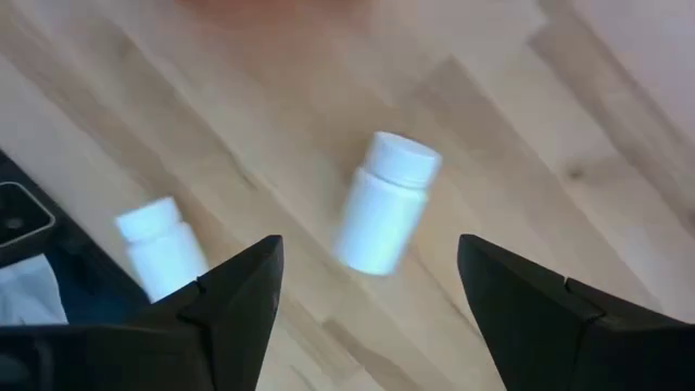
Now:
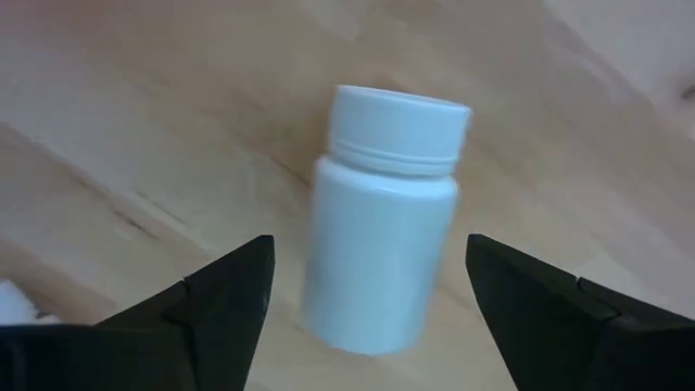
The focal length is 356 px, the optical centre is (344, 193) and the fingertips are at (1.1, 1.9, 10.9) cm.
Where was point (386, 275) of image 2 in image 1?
[381, 233]
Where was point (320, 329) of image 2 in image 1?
[343, 255]
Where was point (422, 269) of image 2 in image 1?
[400, 235]
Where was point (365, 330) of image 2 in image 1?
[367, 260]
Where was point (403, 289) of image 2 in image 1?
[389, 242]
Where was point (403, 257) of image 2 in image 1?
[391, 226]
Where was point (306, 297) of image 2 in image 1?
[338, 238]
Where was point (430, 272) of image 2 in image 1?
[405, 238]
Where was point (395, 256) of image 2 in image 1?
[388, 224]
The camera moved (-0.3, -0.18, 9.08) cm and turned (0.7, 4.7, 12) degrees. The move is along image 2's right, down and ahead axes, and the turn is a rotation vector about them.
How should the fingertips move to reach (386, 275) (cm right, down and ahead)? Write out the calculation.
Match in image 1: (381, 233)
Lens distortion: small
Without the rotation = (381, 233) rotated by (-0.7, -4.7, -12) degrees = (360, 232)
Disparity in y = 232 - 275 = -43 px
Pixels from centre = 232 - 193 = 39 px
Depth = (focal length * move down - pixels from centre * move ahead) / disparity = (356 * (-0.18) - 39 * 9.08) / (-43) = (-64.08 - 354.12) / (-43) = -418.2 / (-43) = 9.7 cm
Right of the camera = (x - centre x) * depth / focal length = (386 - 344) * 9.7 / 356 = 1.1 cm
Down from the camera = (y - centre y) * depth / focal length = (275 - 193) * 9.7 / 356 = 2.2 cm
From the fingertips = (right, down, depth) - fingertips = (1.1, 2.2, 9.7) - (1.1, 1.9, 10.9) = (0.0, 0.3, -1.2) cm
Would the fingertips close on that exact spot? yes
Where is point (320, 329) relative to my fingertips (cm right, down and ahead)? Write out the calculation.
Match in image 1: (343, 255)
Lens distortion: small
Without the rotation = (343, 255) rotated by (-0.7, -4.7, -12) degrees = (327, 261)
Disparity in y = 261 - 329 = -68 px
Pixels from centre = 261 - 193 = 68 px
Depth = (focal length * move down - pixels from centre * move ahead) / disparity = (356 * (-0.18) - 68 * 9.08) / (-68) = (-64.08 - 617.44) / (-68) = -681.52 / (-68) = 10.0 cm
Right of the camera = (x - centre x) * depth / focal length = (320 - 344) * 10.0 / 356 = -0.7 cm
Down from the camera = (y - centre y) * depth / focal length = (329 - 193) * 10.0 / 356 = 3.8 cm
From the fingertips = (right, down, depth) - fingertips = (-0.7, 3.8, 10.0) - (1.1, 1.9, 10.9) = (-1.8, 1.9, -0.9) cm
Would the fingertips close on that exact spot? maybe
